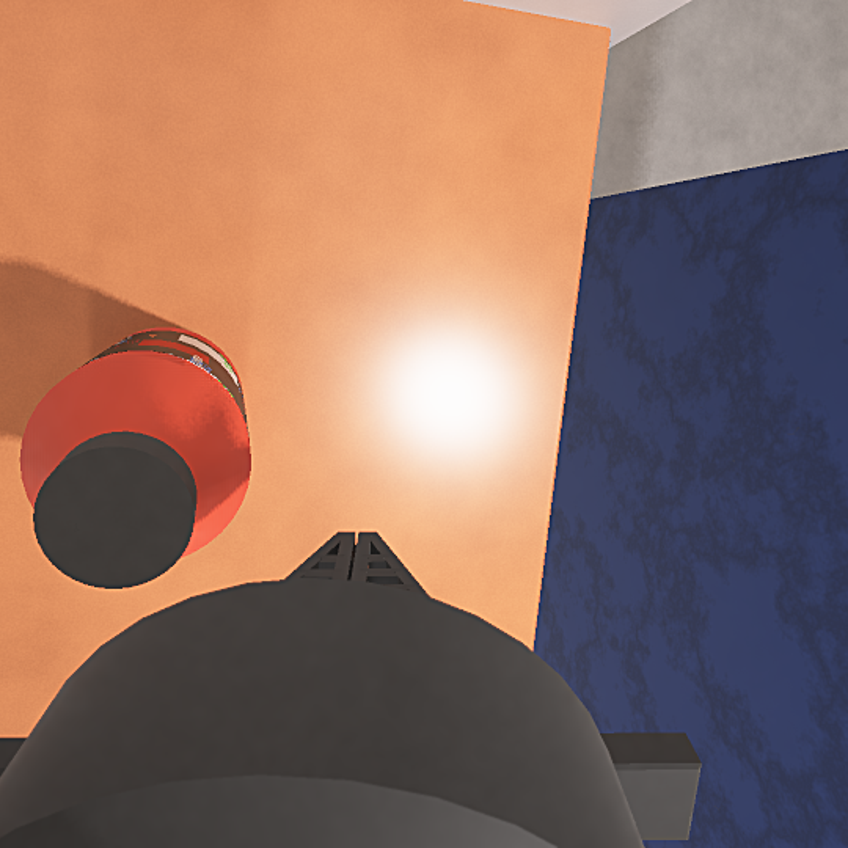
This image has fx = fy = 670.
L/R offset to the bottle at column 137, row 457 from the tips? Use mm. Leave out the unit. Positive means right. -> -42
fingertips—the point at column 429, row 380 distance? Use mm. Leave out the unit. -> 137
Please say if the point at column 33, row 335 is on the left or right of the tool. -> left
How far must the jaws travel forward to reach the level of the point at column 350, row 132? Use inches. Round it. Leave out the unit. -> 5
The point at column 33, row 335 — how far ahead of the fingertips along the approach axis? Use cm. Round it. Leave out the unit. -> 10
